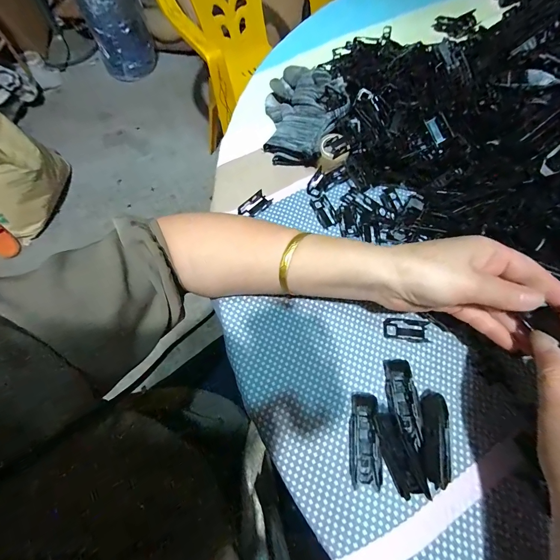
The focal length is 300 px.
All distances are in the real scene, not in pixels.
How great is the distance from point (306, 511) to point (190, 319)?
97.6cm

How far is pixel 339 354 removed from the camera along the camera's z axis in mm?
276

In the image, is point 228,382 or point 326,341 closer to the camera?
point 326,341

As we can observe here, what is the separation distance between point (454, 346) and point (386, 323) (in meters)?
0.064

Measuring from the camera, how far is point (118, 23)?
5.445 feet

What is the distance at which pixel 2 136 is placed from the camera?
3.669 ft

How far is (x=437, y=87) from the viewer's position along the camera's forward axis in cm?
33.0

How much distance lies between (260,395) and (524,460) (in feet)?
0.710

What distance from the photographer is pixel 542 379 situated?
0.606 ft

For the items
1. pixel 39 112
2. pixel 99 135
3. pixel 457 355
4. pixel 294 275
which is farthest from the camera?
pixel 39 112

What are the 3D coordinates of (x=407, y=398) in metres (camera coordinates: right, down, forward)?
(0.108, 0.101, 0.255)

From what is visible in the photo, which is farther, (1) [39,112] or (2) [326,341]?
(1) [39,112]

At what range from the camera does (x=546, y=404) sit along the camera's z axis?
176mm

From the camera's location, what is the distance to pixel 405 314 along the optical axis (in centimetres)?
28.9

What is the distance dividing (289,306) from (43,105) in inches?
95.82

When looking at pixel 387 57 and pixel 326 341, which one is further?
pixel 387 57

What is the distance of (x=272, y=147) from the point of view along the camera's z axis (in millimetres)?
371

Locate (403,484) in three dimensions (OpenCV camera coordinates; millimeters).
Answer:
(96, 158, 233)

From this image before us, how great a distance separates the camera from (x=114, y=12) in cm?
162.8

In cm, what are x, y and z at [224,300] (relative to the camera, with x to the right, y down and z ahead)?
(-5.6, 2.1, 30.2)

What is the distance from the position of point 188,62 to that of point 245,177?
2020 millimetres

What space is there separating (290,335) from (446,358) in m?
0.143

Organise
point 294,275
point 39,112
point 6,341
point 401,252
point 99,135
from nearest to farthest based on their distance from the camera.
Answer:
point 6,341 < point 401,252 < point 294,275 < point 99,135 < point 39,112
